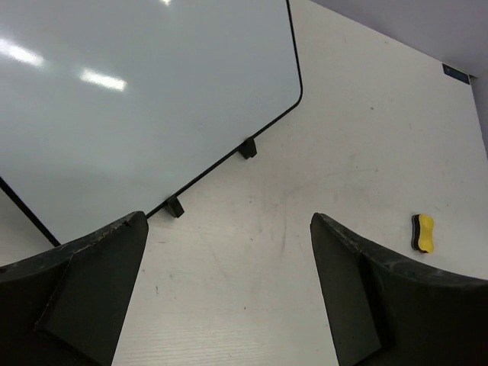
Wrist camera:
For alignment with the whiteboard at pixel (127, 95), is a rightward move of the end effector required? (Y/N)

N

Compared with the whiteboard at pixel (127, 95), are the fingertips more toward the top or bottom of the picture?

bottom

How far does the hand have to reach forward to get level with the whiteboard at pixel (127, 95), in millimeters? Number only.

192

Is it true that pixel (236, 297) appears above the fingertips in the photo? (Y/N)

N

